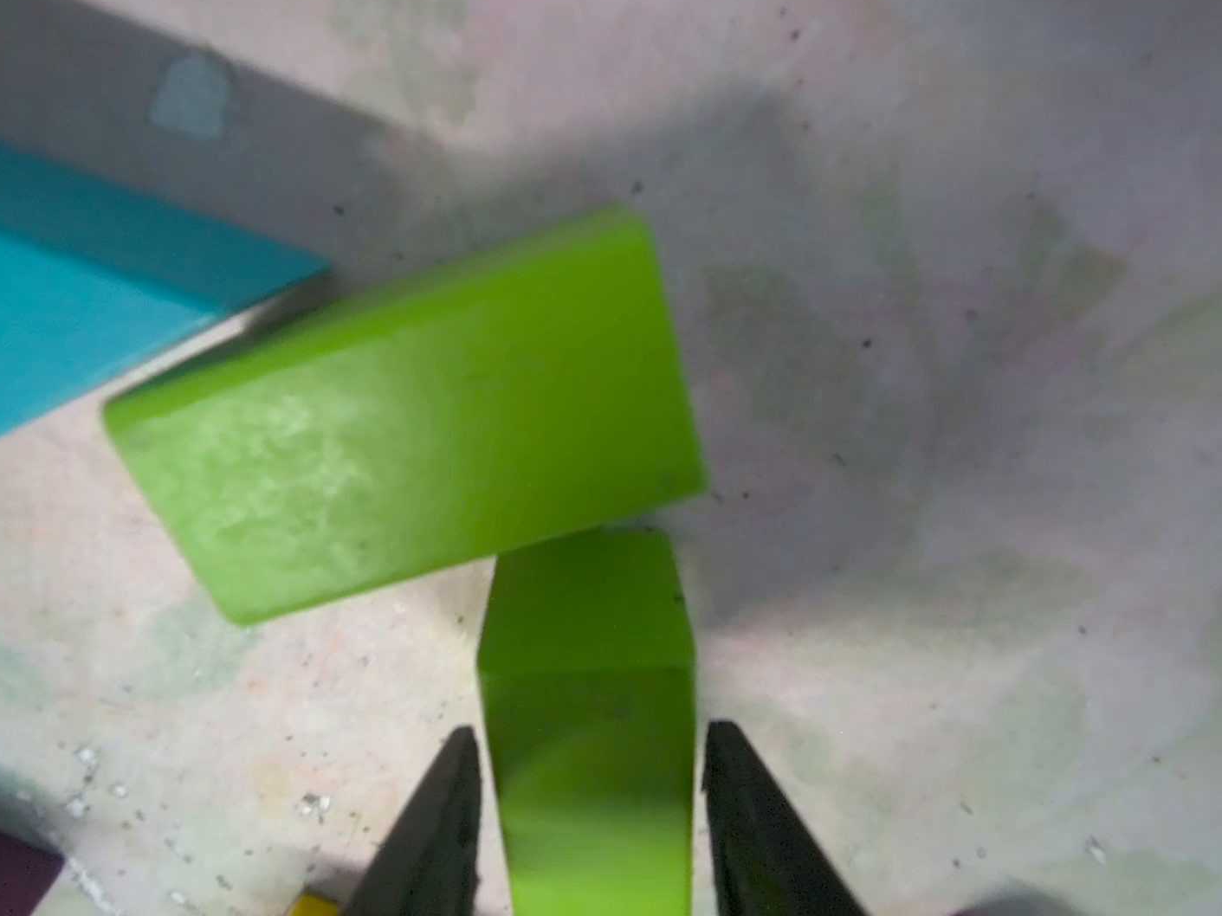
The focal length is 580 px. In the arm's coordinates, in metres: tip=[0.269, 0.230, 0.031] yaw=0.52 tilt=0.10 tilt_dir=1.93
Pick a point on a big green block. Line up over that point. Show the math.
Big green block: at (406, 417)
Spot straight below the gripper: (578, 740)
Offset right in the image ≈ -0.019 m
Offset up in the image ≈ 0.058 m
Image right, in the arm's axes = (cos(yaw), sin(yaw)) = (cos(0.52), sin(0.52)) = (0.868, 0.497)
Image up, in the arm's axes = (-sin(yaw), cos(yaw)) = (-0.497, 0.868)
Move = offset right · image right + offset up · image up = -0.019 · (0.868, 0.497) + 0.058 · (-0.497, 0.868) = (-0.045, 0.041) m
Goal = tip + move = (0.269, 0.230) + (-0.045, 0.041) = (0.224, 0.271) m
Length of the move = √((-0.045)² + 0.041²) = 0.061 m
Lined up to begin with (within 0.02 m)? 0.061 ≥ 0.02, so no
